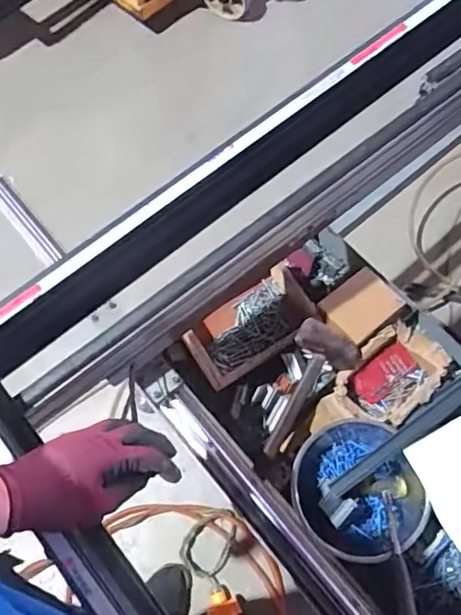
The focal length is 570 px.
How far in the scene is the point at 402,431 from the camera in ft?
2.898

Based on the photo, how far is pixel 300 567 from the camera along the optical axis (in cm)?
75.1

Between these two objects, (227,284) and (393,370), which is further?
(393,370)

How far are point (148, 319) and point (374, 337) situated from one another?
43.7cm

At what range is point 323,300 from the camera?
40.24 inches

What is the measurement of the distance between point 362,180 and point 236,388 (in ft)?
1.339

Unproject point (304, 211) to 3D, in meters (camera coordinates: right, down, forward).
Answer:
(0.106, -0.137, 0.817)

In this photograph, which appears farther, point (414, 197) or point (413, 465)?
point (414, 197)

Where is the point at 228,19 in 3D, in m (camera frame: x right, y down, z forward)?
(-0.006, -1.162, 2.353)

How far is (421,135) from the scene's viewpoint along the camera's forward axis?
0.892 metres

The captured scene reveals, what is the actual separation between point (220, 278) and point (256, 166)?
164 millimetres

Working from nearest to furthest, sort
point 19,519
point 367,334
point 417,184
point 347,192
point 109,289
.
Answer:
point 19,519, point 109,289, point 347,192, point 367,334, point 417,184

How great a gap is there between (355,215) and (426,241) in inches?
24.55

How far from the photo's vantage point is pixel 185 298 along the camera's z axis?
0.773 meters

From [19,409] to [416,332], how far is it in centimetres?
67.7

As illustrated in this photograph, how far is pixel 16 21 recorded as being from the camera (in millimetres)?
2192

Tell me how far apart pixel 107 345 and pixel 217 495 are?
2.945 feet

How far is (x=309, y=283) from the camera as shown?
45.04 inches

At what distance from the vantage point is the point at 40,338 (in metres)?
0.731

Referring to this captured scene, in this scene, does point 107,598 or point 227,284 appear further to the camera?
point 227,284

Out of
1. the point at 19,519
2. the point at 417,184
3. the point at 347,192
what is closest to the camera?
the point at 19,519

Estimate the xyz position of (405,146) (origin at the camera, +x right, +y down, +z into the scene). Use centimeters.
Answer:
(27.1, -25.0, 88.4)

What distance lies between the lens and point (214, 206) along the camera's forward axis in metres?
0.784
